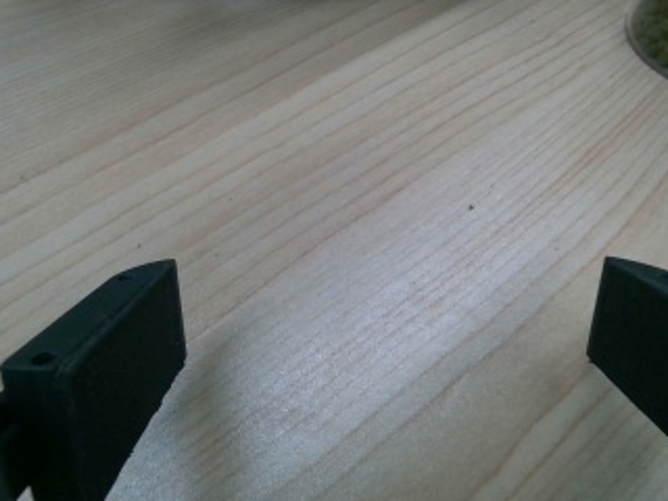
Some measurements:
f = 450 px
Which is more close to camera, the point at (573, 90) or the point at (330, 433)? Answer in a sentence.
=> Out of the point at (573, 90) and the point at (330, 433), closest to the camera is the point at (330, 433).
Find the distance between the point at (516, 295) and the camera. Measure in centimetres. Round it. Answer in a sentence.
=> In this image, the depth of the point at (516, 295) is roughly 12 cm.
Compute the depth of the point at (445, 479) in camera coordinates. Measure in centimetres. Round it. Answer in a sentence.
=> Seen from the camera, the point at (445, 479) lies at a depth of 10 cm.
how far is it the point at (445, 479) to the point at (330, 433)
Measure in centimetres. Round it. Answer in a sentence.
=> In the real scene, the point at (445, 479) and the point at (330, 433) are separated by 3 cm, point to point.
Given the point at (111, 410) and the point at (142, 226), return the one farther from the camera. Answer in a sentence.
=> Between the point at (111, 410) and the point at (142, 226), the more distant from the lens is the point at (142, 226).
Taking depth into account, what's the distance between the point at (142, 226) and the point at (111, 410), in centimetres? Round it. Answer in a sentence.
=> Taking depth into account, the point at (142, 226) and the point at (111, 410) are 8 cm apart.
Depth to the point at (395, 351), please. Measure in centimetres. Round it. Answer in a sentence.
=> The point at (395, 351) appears at a camera distance of 11 cm.
